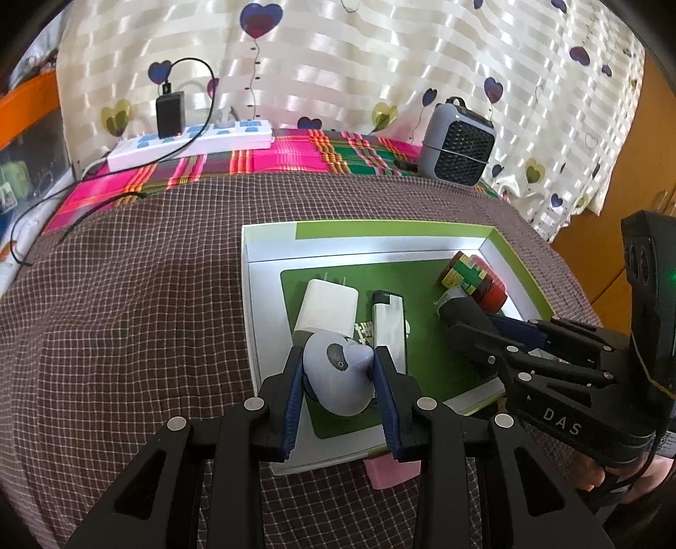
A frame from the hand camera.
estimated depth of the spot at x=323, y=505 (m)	0.096
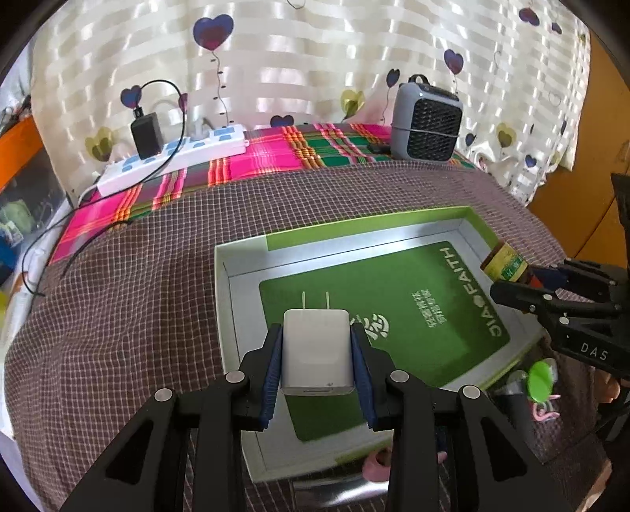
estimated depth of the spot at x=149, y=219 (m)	0.200
